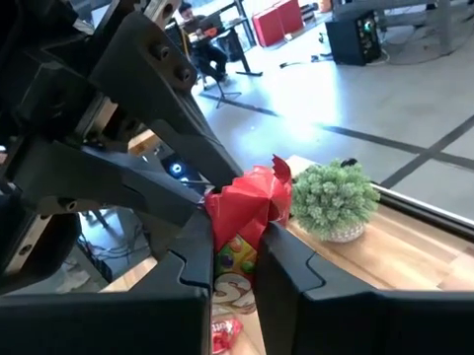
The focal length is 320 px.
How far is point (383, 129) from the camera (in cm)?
225.6
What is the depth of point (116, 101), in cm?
11.0
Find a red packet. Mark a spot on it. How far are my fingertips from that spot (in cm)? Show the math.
Where the fingertips would meet: pixel (241, 230), depth ≈ 10.9 cm
Red packet: pixel (253, 202), depth ≈ 9.0 cm
Forward = object depth - fingertip depth = 9.0 - 10.9 = -1.9 cm
Right of the fingertips ≈ 0.1 cm
Down from the fingertips ≈ -1.1 cm
Distance = sqrt(forward^2 + right^2 + down^2) = sqrt((-1.9)^2 + 0.1^2 + (-1.1)^2) = 2.2 cm
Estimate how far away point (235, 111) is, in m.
3.804
